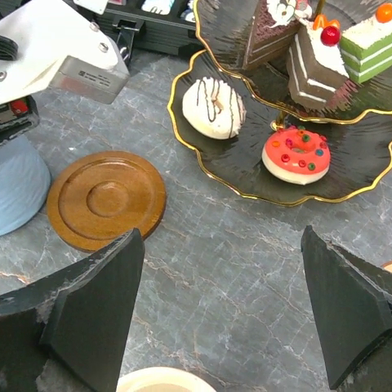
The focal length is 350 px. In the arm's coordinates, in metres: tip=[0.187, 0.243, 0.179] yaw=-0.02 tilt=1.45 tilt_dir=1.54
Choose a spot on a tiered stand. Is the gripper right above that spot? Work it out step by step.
Tiered stand: pixel (372, 139)
Going straight down, the gripper lands at: (206, 326)
Error right in the picture ≈ 0.170 m
Error up in the picture ≈ 0.190 m
Picture right, in the arm's axes = (cos(yaw), sin(yaw)) = (cos(-0.02), sin(-0.02)) = (1.000, -0.020)
Picture up, in the arm's axes = (-sin(yaw), cos(yaw)) = (0.020, 1.000)
Move = error right × picture right + error up × picture up = 0.170 × (1.000, -0.020) + 0.190 × (0.020, 1.000) = (0.174, 0.187) m
Goal = tip + move = (0.187, 0.243) + (0.174, 0.187) = (0.361, 0.430) m
Length of the move = √(0.174² + 0.187²) = 0.255 m
Lined up (within 0.02 m)? 0.255 ≥ 0.02, so no
